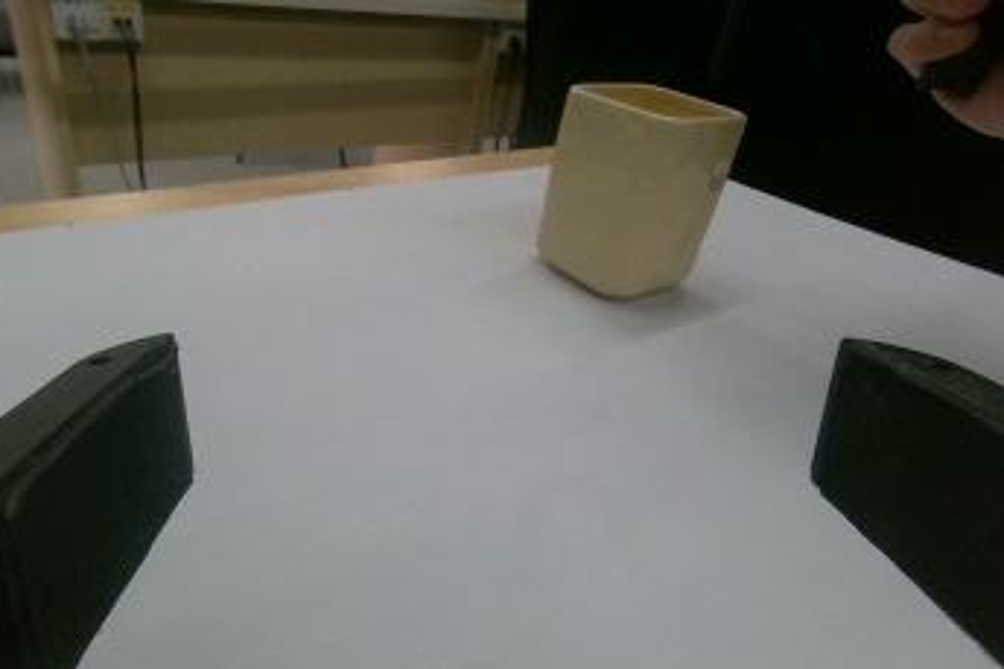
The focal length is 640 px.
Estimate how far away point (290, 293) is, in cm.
35.2
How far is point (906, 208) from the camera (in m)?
0.910
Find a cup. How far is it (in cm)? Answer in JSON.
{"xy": [646, 138], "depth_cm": 33.4}
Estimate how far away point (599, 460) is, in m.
0.267
